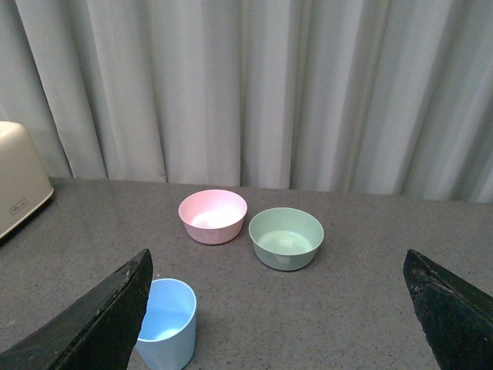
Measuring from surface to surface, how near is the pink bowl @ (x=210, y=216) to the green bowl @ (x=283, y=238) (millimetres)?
approximately 12 mm
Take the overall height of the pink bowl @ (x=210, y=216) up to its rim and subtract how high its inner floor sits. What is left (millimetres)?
approximately 43 mm
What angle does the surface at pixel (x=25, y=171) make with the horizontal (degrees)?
approximately 89°
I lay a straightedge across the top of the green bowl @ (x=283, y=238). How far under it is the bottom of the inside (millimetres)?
approximately 42 mm
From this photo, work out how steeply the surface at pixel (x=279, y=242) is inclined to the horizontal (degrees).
approximately 6°
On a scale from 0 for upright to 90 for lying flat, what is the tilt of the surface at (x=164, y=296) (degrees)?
approximately 4°
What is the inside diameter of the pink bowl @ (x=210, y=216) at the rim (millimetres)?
approximately 115 mm
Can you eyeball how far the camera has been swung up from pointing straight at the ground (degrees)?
approximately 60°
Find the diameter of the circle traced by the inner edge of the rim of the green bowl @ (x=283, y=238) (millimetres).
approximately 109 mm
